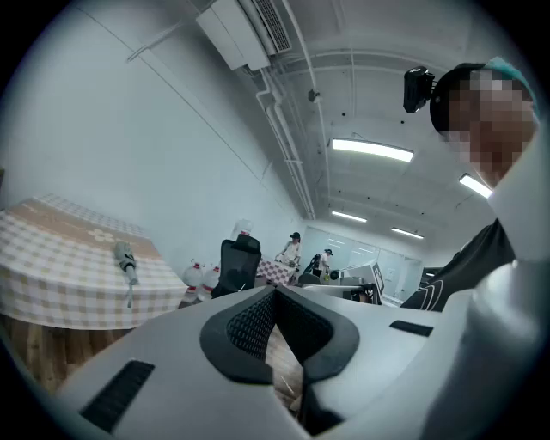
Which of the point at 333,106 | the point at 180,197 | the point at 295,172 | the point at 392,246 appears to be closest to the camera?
the point at 180,197

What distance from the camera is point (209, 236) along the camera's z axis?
1566 millimetres

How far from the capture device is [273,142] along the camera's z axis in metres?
1.999

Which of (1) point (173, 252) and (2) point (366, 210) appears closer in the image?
(1) point (173, 252)

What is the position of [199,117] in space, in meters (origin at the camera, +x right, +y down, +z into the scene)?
(-0.748, -1.028, 0.985)

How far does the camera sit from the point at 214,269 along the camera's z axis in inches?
56.68

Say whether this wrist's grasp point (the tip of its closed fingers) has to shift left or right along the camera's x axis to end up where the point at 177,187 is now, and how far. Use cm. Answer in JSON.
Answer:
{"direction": "left", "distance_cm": 96.1}

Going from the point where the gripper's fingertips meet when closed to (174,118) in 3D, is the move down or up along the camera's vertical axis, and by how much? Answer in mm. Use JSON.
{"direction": "up", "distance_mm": 968}

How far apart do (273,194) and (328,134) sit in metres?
1.435

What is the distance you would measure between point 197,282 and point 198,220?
70.4 cm

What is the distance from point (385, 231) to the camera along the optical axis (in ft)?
11.151

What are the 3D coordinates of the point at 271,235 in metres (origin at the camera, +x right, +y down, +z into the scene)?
(-0.064, 0.334, 2.890)

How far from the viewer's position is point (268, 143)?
1916mm

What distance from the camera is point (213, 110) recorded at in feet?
3.460

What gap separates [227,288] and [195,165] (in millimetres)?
1229

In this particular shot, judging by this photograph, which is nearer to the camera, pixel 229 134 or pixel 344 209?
pixel 229 134

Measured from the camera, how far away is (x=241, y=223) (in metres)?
1.961

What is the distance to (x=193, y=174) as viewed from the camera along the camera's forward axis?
3.858 ft

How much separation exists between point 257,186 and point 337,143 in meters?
1.352

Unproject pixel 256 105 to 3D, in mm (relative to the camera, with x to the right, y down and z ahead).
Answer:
(-253, -1595, 1442)

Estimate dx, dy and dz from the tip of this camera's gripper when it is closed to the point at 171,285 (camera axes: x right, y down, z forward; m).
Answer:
(-0.509, 0.266, 0.382)

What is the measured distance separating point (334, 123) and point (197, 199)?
6.926 ft

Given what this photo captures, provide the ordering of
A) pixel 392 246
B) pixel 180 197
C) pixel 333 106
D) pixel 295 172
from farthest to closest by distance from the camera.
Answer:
pixel 392 246 > pixel 295 172 > pixel 333 106 > pixel 180 197

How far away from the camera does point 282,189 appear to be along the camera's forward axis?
2674mm

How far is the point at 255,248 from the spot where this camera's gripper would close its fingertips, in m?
1.159

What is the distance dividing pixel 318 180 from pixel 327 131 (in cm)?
134.5
